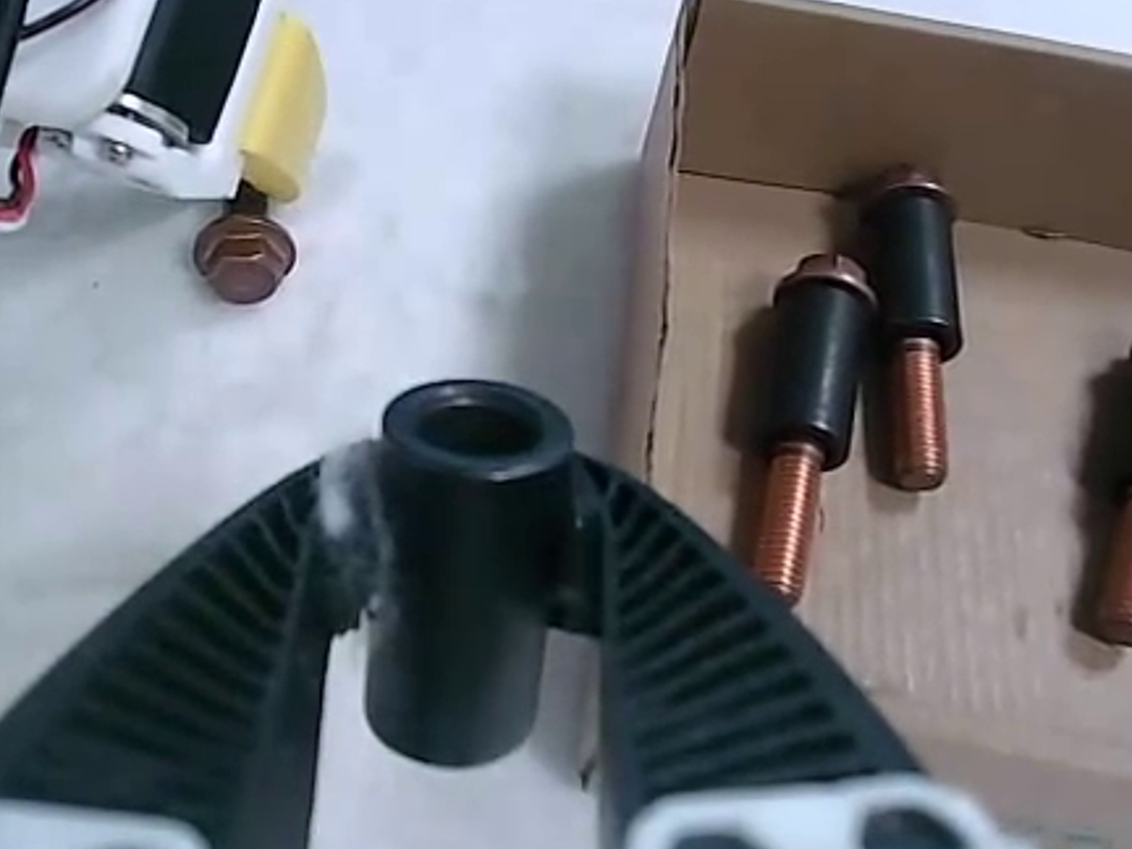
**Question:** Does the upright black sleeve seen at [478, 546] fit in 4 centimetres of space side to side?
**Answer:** Yes

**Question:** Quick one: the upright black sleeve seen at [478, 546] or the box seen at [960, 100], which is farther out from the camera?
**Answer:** The box

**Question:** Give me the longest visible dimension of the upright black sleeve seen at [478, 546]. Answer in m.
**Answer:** About 0.041 metres

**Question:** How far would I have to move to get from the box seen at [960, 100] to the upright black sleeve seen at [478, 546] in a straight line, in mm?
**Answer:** About 174 millimetres

